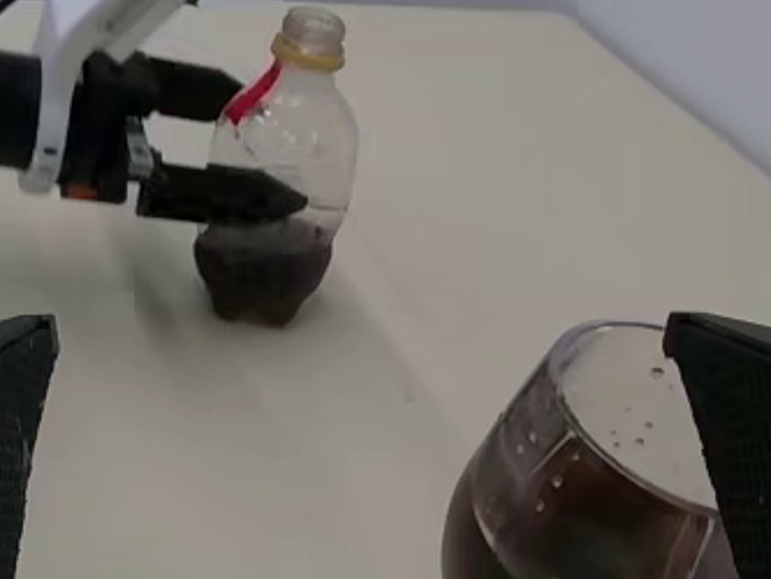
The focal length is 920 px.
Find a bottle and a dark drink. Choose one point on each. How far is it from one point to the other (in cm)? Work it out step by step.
Bottle: at (290, 128), depth ≈ 39.3 cm
Dark drink: at (265, 267), depth ≈ 41.9 cm
Difference in the image plane ≈ 6.1 cm
Depth difference = 41.9 - 39.3 = 2.6 cm
Distance = √(difference in the image plane² + depth difference²) = √(6.1² + 2.6²) = 6.6 cm
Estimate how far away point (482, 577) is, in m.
0.20
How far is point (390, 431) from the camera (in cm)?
40.3
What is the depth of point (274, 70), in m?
0.40
